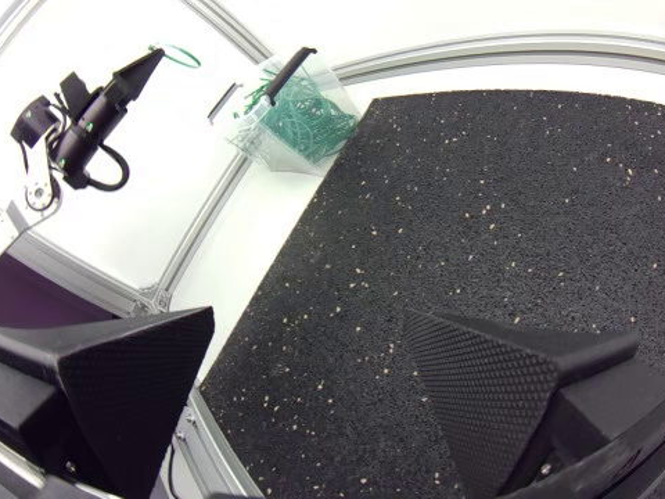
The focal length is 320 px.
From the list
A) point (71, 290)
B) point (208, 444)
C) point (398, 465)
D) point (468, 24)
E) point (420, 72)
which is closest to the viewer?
point (398, 465)

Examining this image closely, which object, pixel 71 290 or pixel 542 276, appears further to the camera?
pixel 71 290

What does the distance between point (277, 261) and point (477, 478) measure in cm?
43.6

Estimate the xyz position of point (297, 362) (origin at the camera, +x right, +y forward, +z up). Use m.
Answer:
(-0.041, 0.357, -0.135)

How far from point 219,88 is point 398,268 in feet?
2.209

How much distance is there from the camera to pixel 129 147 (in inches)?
23.79

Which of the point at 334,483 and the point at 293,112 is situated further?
the point at 293,112

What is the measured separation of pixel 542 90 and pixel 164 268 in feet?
2.845

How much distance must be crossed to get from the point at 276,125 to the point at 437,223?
27.1 centimetres

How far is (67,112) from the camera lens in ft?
0.816

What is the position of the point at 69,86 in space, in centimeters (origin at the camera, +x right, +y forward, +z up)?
(-31.2, 23.9, 19.2)

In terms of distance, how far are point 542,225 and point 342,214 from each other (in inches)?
10.24

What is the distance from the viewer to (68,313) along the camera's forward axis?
2041 mm

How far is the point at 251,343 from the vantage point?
424 mm

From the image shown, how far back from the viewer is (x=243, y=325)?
0.455 m

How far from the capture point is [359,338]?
1.050ft

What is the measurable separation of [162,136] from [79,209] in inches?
10.83

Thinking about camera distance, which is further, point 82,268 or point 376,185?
point 82,268

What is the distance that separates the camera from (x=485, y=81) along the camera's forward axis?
0.385m

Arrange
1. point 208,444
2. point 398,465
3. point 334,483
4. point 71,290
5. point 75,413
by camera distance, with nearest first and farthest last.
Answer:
point 75,413 → point 398,465 → point 334,483 → point 208,444 → point 71,290

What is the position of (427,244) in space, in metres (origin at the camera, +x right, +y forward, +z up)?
(0.100, 0.321, 0.004)

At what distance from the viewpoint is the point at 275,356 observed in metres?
0.383

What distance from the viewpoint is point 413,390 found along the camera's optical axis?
25.7 cm
